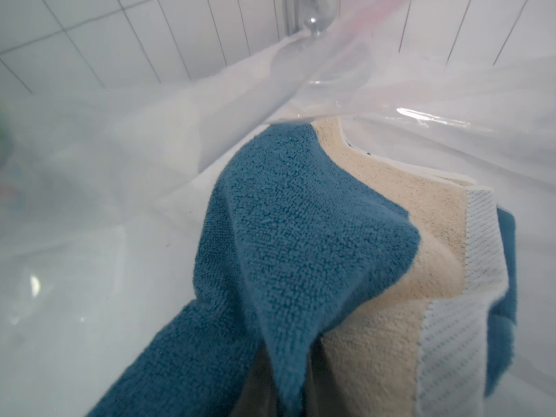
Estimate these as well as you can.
Query: Is the point at (291, 106) or is the point at (486, 137) the farther one from the camera? Tell me briefly.
Result: Probably the point at (291, 106).
Query: Would you say the point at (516, 246) or the point at (34, 58) is farther from the camera? Answer in a sentence.
Result: It would be the point at (34, 58).
Query: the depth at the point at (497, 15)? Tell me briefly.
Result: Roughly 10.5 inches.
Query: In this picture, how far from the camera is the point at (387, 36)? Tell me briefly.
Result: Roughly 15.1 inches from the viewpoint.
Query: Checking: how far is the point at (225, 49) from my camera right now? Answer in a sentence.
Result: The camera is 18.0 inches from the point at (225, 49).
Query: What's the as-the-crow-flies distance from the point at (516, 246) to the point at (291, 106)? Tell me briefly.
Result: Approximately 10.5 inches.
